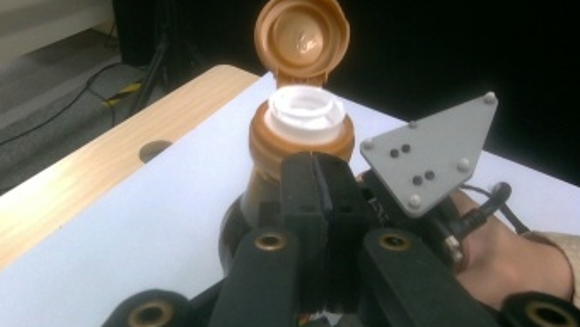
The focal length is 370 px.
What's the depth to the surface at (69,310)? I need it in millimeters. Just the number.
297
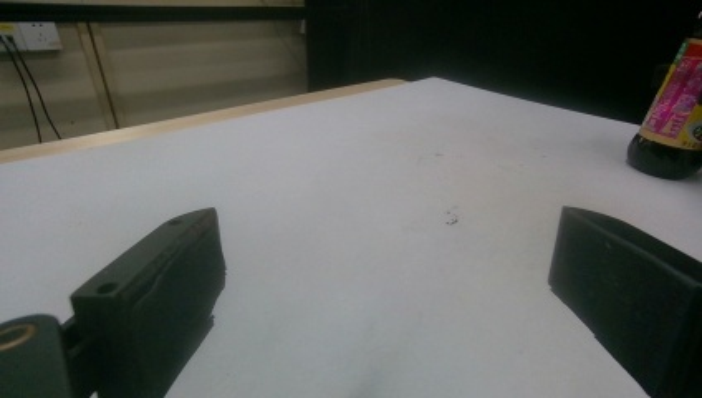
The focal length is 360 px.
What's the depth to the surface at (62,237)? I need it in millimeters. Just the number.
240
